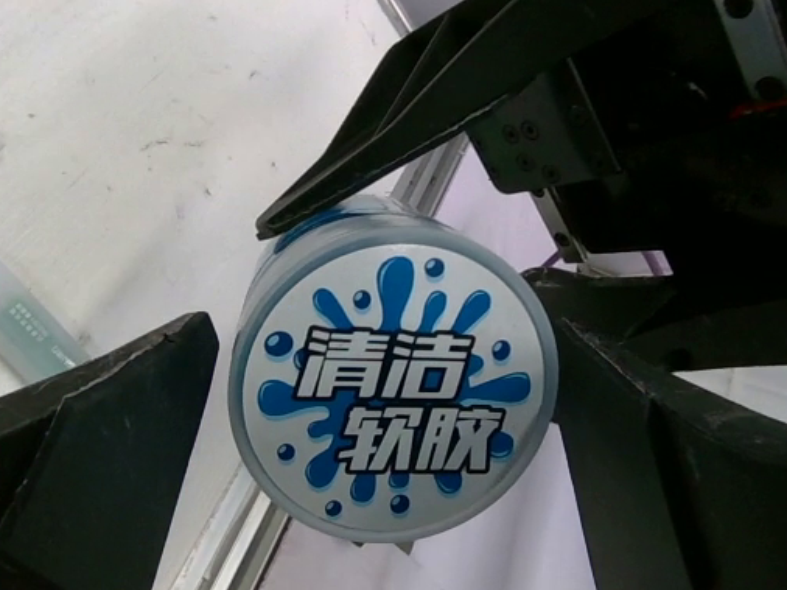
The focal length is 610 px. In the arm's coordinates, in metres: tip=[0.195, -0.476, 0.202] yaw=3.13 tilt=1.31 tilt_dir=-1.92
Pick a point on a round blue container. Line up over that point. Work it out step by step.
Round blue container: pixel (392, 379)
Going straight down, the gripper lands at: (55, 368)
Gap right in the image ≈ -0.022 m (as if seen from straight overhead; perspective puts the point's pixel right of the landing spot)
Gap up in the image ≈ -0.014 m
Image right, in the arm's axes = (cos(yaw), sin(yaw)) = (cos(3.13), sin(3.13)) = (-1.000, 0.012)
Image up, in the arm's axes = (-sin(yaw), cos(yaw)) = (-0.012, -1.000)
Move = gap right × image right + gap up × image up = -0.022 × (-1.000, 0.012) + (-0.014) × (-0.012, -1.000) = (0.022, 0.014) m
Goal = tip + move = (0.195, -0.476) + (0.022, 0.014) = (0.217, -0.462) m
Distance to move = √(0.022² + 0.014²) = 0.026 m
Lined up to begin with (within 0.02 m)? 0.026 ≥ 0.02, so no
